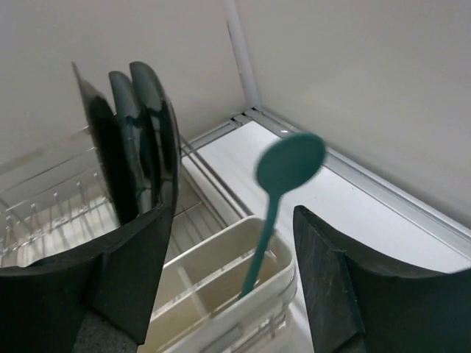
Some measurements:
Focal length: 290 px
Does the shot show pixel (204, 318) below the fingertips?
Yes.
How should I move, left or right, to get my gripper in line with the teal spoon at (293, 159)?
Right.
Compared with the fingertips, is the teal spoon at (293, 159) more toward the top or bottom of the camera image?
Top.
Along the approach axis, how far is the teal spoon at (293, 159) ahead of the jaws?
About 0.012 metres.
